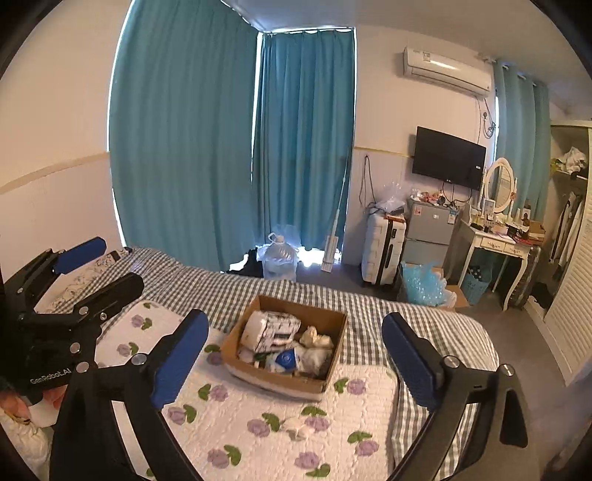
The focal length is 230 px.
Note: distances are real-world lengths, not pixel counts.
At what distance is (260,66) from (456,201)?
88.81 inches

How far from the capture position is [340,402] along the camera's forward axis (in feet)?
1.300

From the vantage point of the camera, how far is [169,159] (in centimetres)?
110.1

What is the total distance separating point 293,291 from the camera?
0.713m

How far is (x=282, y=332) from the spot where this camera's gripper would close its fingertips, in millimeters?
364

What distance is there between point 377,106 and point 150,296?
2.087m

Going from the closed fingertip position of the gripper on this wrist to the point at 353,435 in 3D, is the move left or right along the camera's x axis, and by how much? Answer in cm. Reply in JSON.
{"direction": "right", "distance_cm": 11.5}

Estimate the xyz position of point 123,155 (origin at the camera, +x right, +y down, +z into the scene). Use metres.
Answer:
(-0.813, -0.443, 0.795)

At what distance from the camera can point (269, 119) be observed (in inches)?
76.10

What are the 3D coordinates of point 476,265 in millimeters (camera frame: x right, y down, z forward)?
(1700, 151, 1642)

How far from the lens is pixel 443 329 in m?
0.529

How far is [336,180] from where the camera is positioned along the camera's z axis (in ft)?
6.744

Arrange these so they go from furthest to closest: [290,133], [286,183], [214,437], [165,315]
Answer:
[286,183] → [290,133] → [165,315] → [214,437]

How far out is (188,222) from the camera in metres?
1.386

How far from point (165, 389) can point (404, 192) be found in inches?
77.33

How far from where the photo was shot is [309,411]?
380 millimetres

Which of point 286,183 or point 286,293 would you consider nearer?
point 286,293

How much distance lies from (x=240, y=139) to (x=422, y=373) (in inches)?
79.53

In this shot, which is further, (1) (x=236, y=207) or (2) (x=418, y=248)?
(1) (x=236, y=207)

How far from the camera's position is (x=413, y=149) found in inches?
65.19

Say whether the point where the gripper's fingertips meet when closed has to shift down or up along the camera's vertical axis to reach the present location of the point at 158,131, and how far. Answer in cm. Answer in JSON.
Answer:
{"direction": "up", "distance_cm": 67.1}

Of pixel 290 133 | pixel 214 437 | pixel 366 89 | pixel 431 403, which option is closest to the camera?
pixel 431 403

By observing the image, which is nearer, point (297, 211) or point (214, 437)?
point (214, 437)

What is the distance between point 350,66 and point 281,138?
1007mm

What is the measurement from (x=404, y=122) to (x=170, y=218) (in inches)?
77.12

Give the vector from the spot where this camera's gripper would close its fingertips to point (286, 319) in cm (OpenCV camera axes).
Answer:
(-1.9, 11.6, 34.6)

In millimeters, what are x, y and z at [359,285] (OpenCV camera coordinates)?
(564, 321, 1921)
